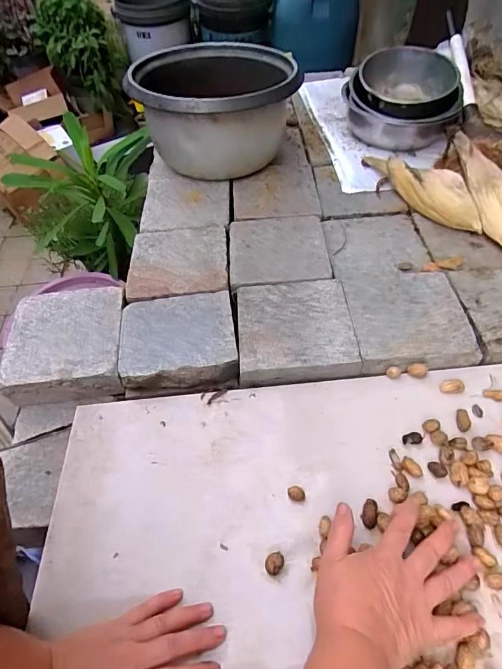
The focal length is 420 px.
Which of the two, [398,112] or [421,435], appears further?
[398,112]

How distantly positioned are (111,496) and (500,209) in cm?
64.5

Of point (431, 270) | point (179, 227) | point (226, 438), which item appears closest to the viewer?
point (226, 438)

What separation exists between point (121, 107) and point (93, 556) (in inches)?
75.38

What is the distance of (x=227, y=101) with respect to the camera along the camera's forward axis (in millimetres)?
614

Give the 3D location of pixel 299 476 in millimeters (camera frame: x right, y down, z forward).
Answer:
(51, 149, 440)

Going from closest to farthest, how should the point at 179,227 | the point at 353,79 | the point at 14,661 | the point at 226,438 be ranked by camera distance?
the point at 14,661 → the point at 226,438 → the point at 179,227 → the point at 353,79

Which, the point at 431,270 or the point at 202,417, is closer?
the point at 202,417

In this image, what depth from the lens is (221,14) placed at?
170.5cm

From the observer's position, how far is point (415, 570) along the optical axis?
0.344 m

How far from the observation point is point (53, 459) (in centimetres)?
49.9

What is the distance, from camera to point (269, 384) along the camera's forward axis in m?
0.519

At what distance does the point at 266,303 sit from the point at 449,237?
0.315m

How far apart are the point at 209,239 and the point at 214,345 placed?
0.206m

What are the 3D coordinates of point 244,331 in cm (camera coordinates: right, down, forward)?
(-0.8, -0.4, 54.0)

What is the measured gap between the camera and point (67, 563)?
405 mm

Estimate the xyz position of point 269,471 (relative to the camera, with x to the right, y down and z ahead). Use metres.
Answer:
(0.019, 0.147, 0.446)

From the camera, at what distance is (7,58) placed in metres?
1.798

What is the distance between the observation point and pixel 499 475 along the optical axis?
1.378 feet

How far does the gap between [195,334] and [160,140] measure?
1.245ft

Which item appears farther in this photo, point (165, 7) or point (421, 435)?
point (165, 7)

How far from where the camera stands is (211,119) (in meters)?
0.626

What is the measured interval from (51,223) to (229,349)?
2.374ft
